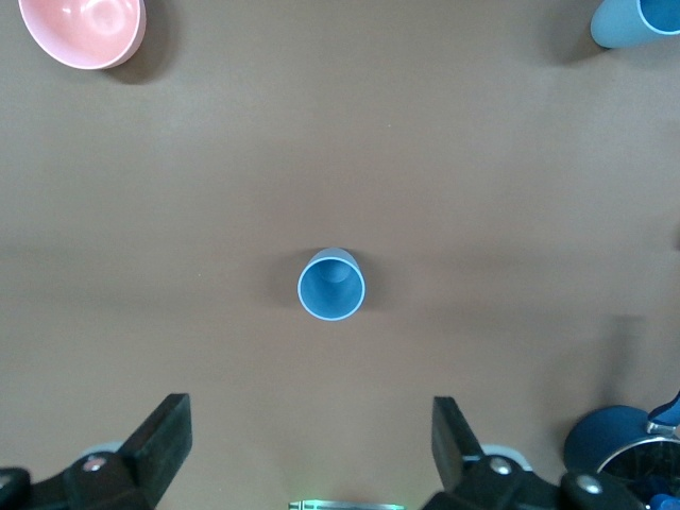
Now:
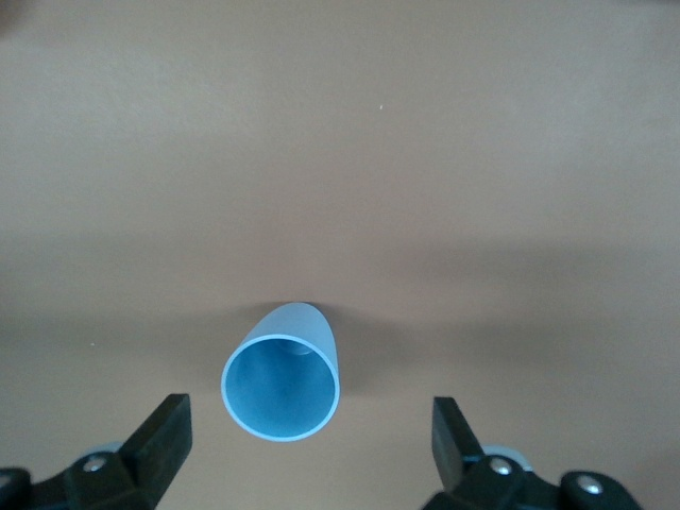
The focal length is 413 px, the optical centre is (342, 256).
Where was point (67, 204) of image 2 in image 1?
[189, 183]
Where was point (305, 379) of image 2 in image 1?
[340, 294]
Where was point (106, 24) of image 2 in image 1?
[222, 73]
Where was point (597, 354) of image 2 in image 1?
[526, 284]
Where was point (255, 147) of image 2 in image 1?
[311, 149]
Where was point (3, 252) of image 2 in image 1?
[146, 214]
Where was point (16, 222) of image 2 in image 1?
[155, 195]
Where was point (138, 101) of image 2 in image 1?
[239, 119]
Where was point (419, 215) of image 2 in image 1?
[412, 192]
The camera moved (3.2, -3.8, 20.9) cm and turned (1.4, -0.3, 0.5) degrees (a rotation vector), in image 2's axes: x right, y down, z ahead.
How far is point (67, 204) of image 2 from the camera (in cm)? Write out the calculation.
Same point in image 1: (189, 183)
Lens distortion: small
Without the rotation = (189, 183) rotated by (-1.4, 0.3, -0.5) degrees = (191, 195)
Parallax in x = 191 - 67 = 124 px
Pixels from centre = 191 - 342 = -151 px
Depth = (focal length · move right - pixels from centre · move ahead) / parallax = (413 · 3.2 - (-151) · 20.9) / 124 = (1321.6 - (-3155.9)) / 124 = 4477.5 / 124 = 36.1 cm
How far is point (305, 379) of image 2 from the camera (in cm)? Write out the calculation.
Same point in image 1: (340, 294)
Lens distortion: small
Without the rotation = (340, 294) rotated by (-1.4, 0.3, -0.5) degrees = (343, 304)
Parallax in y = 304 - 379 = -75 px
Pixels from centre = 304 - 256 = 48 px
Depth = (focal length · move down - pixels from centre · move ahead) / parallax = (413 · (-3.8) - 48 · 20.9) / (-75) = (-1569.4 - 1003.2) / (-75) = -2572.6 / (-75) = 34.3 cm
